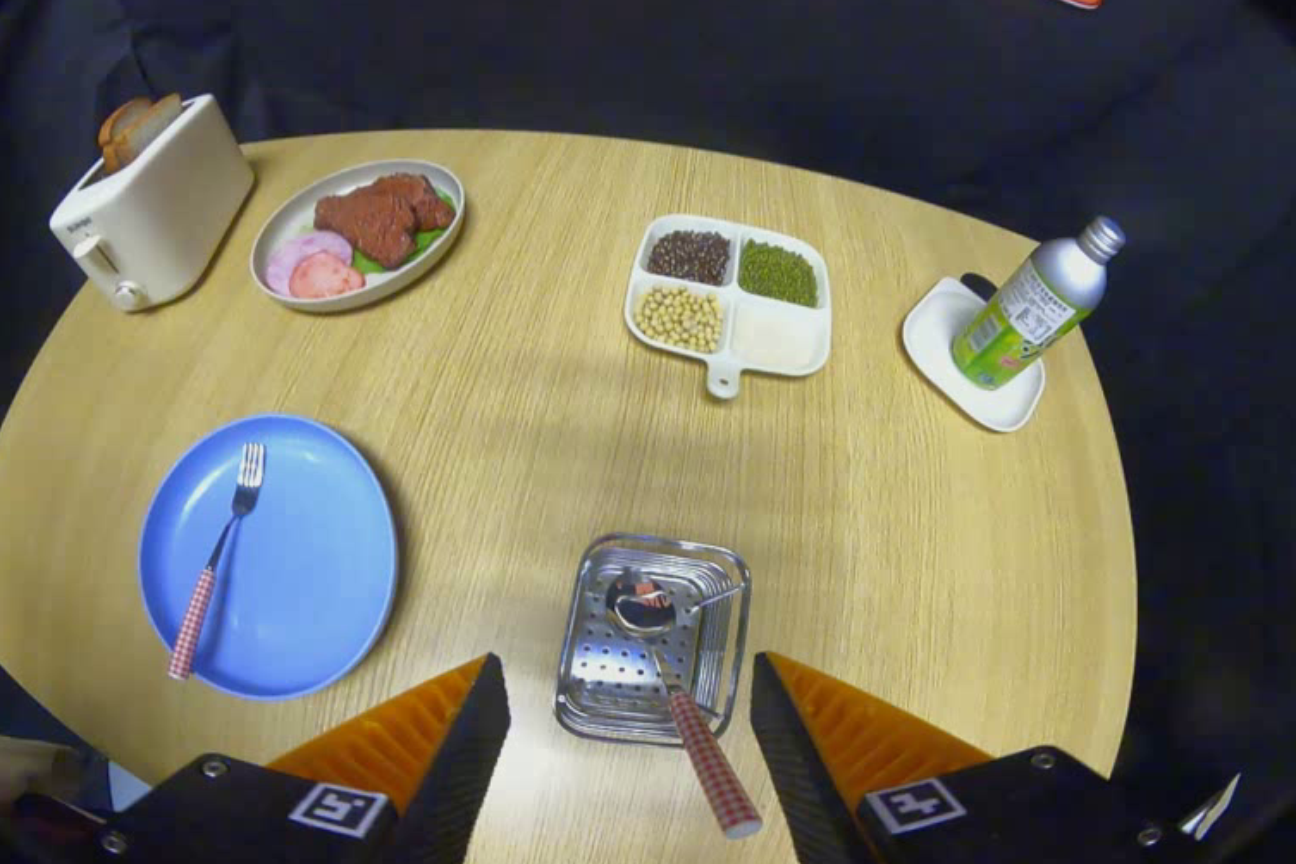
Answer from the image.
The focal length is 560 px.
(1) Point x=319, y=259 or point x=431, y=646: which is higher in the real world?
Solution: point x=319, y=259
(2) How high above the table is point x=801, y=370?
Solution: 0.016 metres
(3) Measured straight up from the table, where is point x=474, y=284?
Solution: 0.000 metres
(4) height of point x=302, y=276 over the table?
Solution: 0.019 metres
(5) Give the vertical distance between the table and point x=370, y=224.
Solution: 0.029 metres
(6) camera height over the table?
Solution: 0.317 metres
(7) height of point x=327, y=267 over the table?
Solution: 0.018 metres
